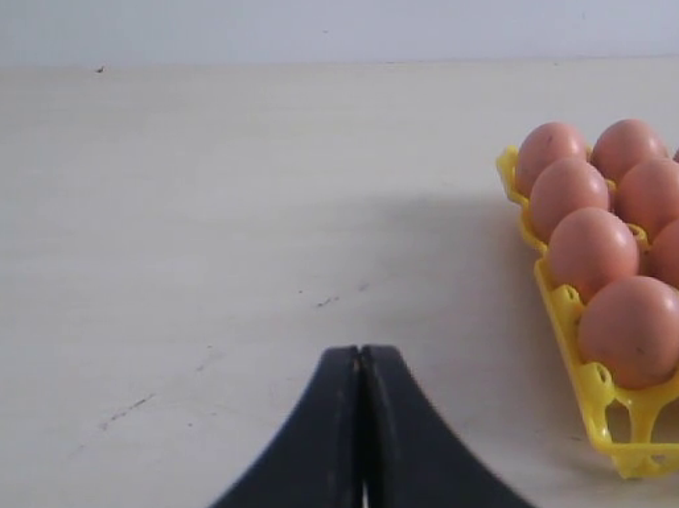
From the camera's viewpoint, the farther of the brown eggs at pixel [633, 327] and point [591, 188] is point [591, 188].
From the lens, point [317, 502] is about 0.071 m away.
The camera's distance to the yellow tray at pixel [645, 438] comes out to 0.273 m.
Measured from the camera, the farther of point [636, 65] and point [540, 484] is point [636, 65].
